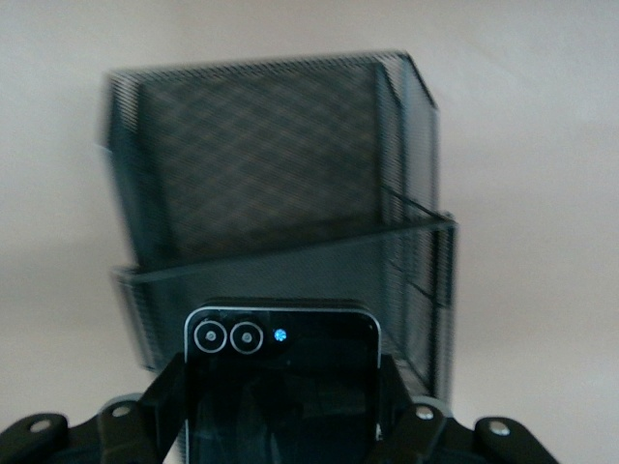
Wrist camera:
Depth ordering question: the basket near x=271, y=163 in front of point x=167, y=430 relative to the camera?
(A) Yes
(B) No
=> (B)
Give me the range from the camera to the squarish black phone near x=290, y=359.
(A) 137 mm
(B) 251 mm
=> (A)
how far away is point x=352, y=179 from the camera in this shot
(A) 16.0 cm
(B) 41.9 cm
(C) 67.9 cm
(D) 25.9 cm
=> (B)
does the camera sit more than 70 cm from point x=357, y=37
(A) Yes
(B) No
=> (B)
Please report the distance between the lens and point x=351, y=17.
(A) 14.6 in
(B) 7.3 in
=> (A)
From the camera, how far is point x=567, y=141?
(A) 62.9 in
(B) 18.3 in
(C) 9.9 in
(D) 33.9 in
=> (B)
